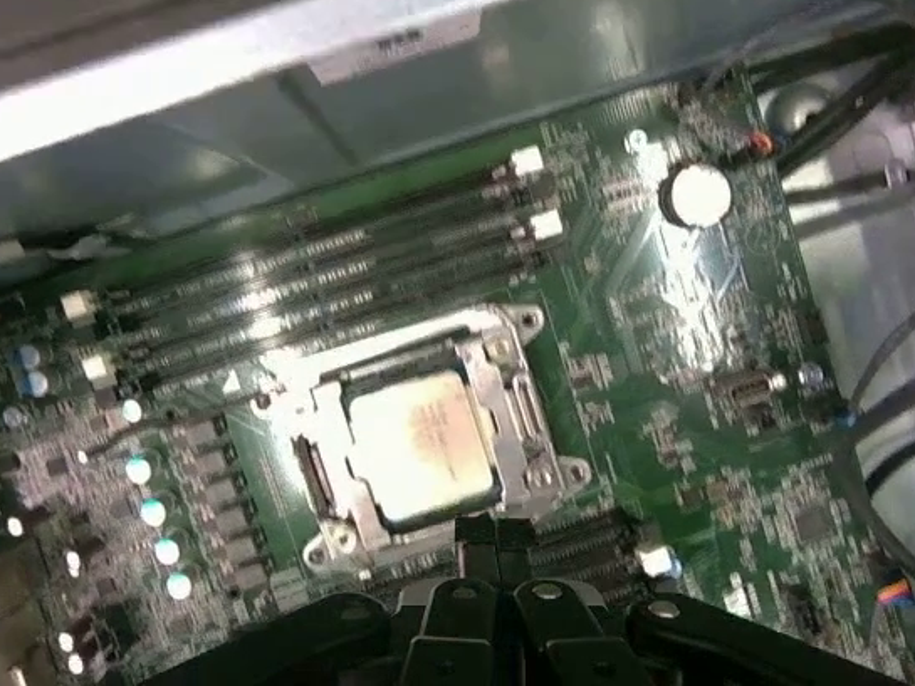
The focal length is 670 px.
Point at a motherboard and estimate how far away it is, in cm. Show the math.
Pixel: (549, 321)
Edge pixels: (46, 572), (829, 370)
Apparent span = √((829 - 46)² + (572 - 370)²) = 809 px
Actual span ≈ 28.4 cm
Depth = focal length · actual span / apparent span = 670 · 28.4 / 809 = 23.5 cm
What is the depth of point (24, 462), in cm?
22.8
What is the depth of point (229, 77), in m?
0.076
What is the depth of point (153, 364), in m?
0.224
